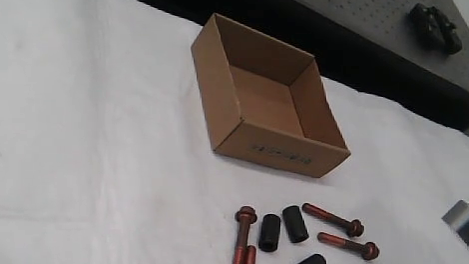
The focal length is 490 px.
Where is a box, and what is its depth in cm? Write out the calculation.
Pixel: (269, 110)
Endpoints: (197, 75), (342, 136)
Apparent span = sqrt((342 - 197)**2 + (136 - 75)**2) = 157 px
True span ~ 17.2 cm
Distance from the camera = focal length * true span / apparent span = 490 * 17.2 / 157 = 53.7 cm
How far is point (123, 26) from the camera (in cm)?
50.9
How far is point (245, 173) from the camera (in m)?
0.496
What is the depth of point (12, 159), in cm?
36.5
